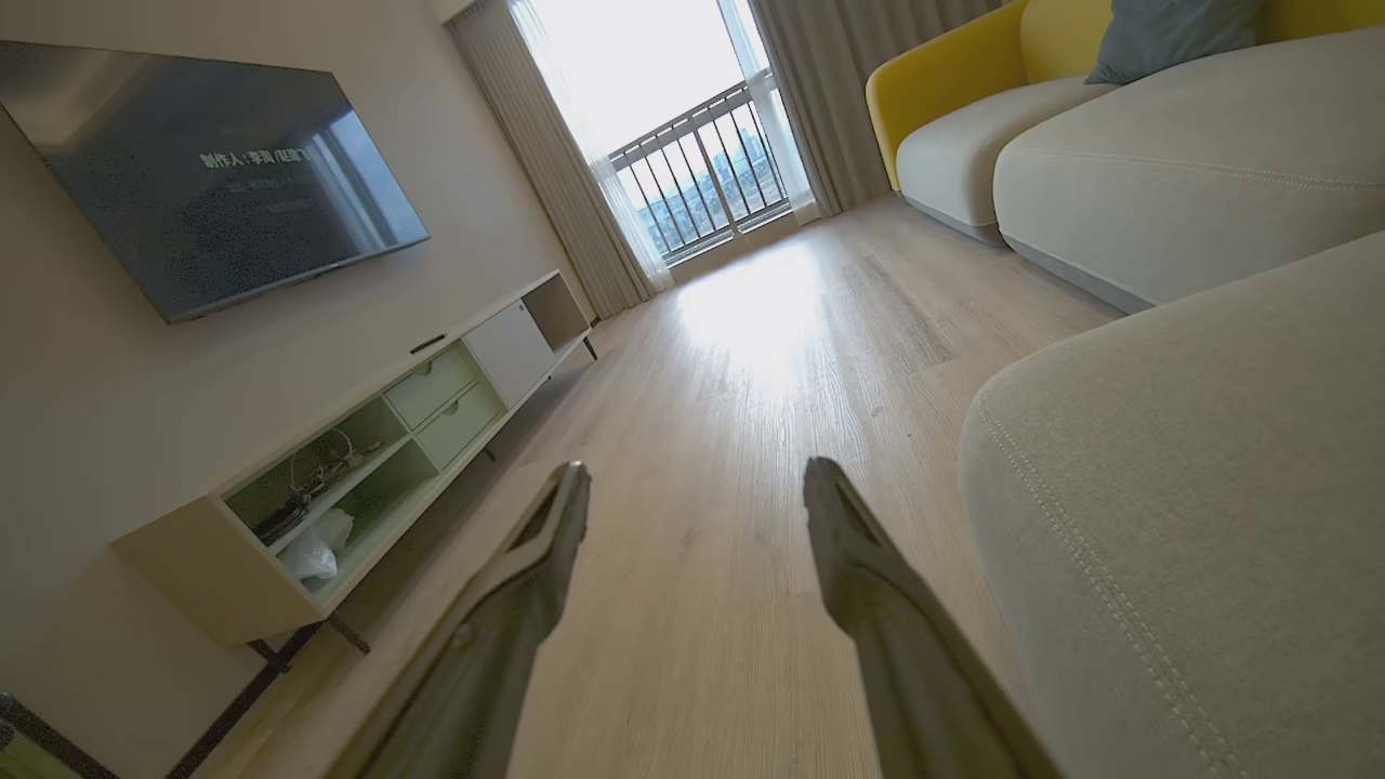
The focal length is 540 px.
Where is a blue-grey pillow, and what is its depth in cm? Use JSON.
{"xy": [1165, 34], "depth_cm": 113.4}
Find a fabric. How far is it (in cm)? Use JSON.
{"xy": [1175, 456], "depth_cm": 31.1}
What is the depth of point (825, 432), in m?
1.17
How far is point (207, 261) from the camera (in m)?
1.41
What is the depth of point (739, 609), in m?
0.83
